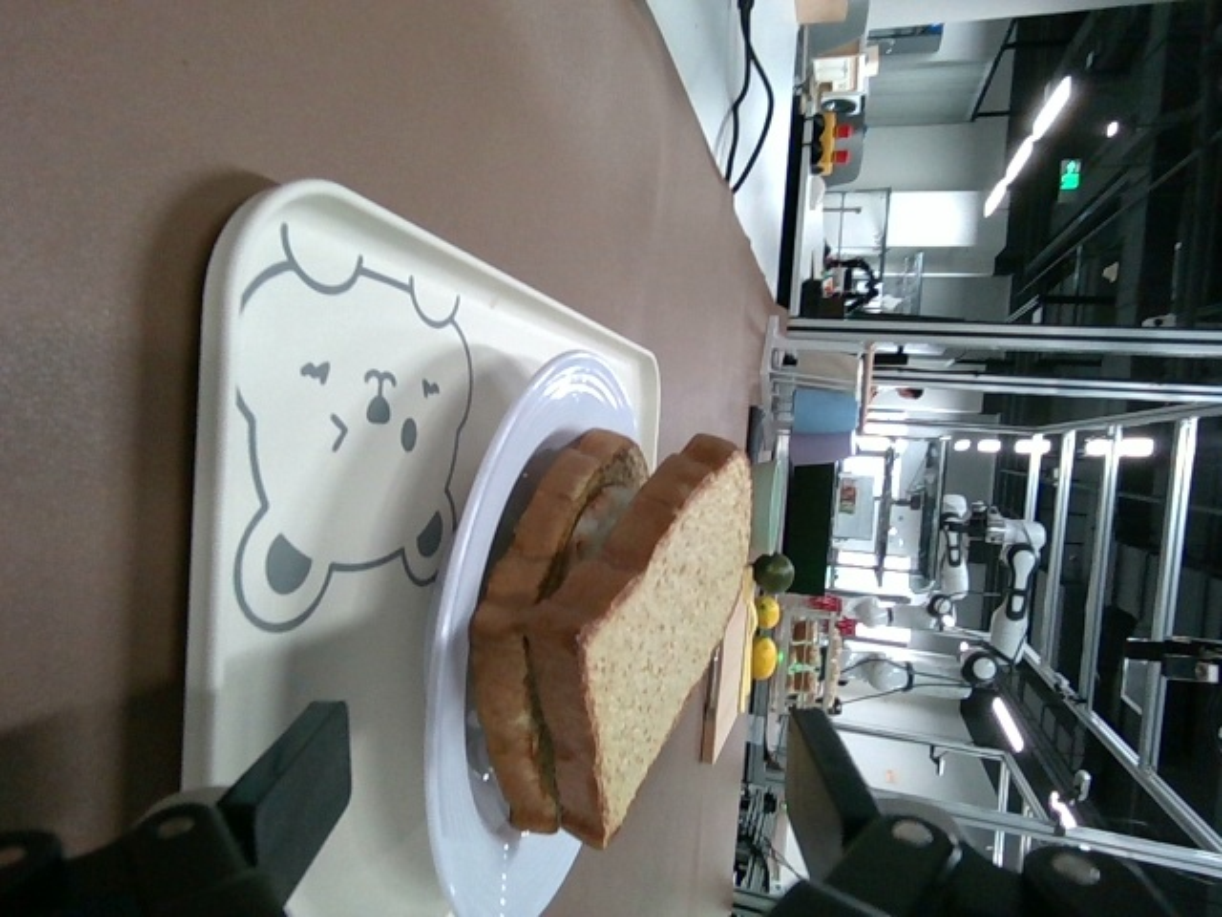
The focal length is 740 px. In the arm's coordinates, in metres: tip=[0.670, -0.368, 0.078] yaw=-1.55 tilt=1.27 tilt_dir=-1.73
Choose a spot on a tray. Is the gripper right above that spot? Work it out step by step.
Tray: at (367, 354)
Spot straight below the gripper: (276, 692)
Offset right in the picture ≈ 0.051 m
Offset up in the picture ≈ 0.080 m
Picture right, in the arm's axes = (cos(yaw), sin(yaw)) = (cos(-1.55), sin(-1.55)) = (0.021, -1.000)
Picture up, in the arm's axes = (-sin(yaw), cos(yaw)) = (1.000, 0.021)
Move = offset right · picture right + offset up · picture up = 0.051 · (0.021, -1.000) + 0.080 · (1.000, 0.021) = (0.081, -0.049) m
New position = tip + move = (0.670, -0.368) + (0.081, -0.049) = (0.751, -0.417) m
Length of the move = √(0.081² + (-0.049)²) = 0.095 m
Lined up (within 0.02 m)? 0.095 ≥ 0.02, so no
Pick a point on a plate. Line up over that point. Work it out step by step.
Plate: at (503, 870)
Spot straight below the gripper: (276, 692)
Offset right in the picture ≈ 0.058 m
Offset up in the picture ≈ -0.100 m
Picture right, in the arm's axes = (cos(yaw), sin(yaw)) = (cos(-1.55), sin(-1.55)) = (0.021, -1.000)
Picture up, in the arm's axes = (-sin(yaw), cos(yaw)) = (1.000, 0.021)
Move = offset right · picture right + offset up · picture up = 0.058 · (0.021, -1.000) + (-0.100) · (1.000, 0.021) = (-0.099, -0.060) m
New position = tip + move = (0.670, -0.368) + (-0.099, -0.060) = (0.571, -0.428) m
Length of the move = √((-0.099)² + (-0.060)²) = 0.116 m
Lined up to begin with (within 0.02 m)? 0.116 ≥ 0.02, so no
